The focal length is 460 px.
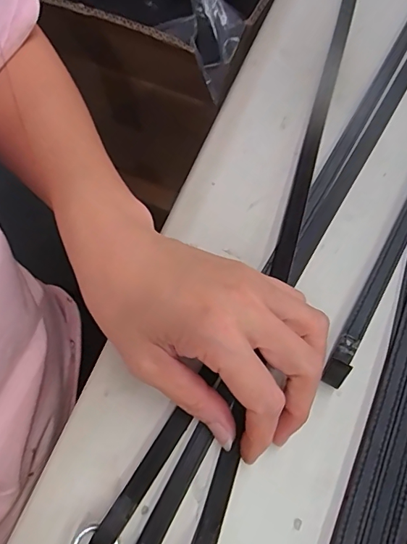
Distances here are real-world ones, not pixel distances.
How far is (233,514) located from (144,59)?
411mm

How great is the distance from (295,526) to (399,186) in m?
0.22

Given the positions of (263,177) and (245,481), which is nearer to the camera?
(245,481)

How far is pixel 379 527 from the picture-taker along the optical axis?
225 millimetres

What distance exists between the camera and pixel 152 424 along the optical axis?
252 millimetres

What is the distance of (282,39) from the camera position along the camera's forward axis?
0.37m

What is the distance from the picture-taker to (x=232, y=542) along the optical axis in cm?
22.7

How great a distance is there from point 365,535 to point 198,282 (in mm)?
151

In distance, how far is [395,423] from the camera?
24.5 centimetres

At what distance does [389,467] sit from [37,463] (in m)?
0.24

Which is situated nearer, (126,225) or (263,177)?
(126,225)

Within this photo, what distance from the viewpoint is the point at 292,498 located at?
23.7cm

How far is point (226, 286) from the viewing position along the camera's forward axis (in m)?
0.22

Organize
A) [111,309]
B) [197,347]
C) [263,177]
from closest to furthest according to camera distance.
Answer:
[197,347], [111,309], [263,177]

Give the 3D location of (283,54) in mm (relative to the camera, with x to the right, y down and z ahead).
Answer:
(63, -168, 363)

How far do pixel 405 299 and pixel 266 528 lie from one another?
153mm

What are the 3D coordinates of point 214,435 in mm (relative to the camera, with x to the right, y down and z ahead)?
(6, 87, 240)

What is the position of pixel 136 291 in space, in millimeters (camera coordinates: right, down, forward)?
(-32, 10, 219)

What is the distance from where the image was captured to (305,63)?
36.0 centimetres

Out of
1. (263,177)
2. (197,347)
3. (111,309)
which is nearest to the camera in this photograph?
(197,347)

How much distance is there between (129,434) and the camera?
25.1cm

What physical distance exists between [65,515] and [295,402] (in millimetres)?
131

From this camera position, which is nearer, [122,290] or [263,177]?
[122,290]
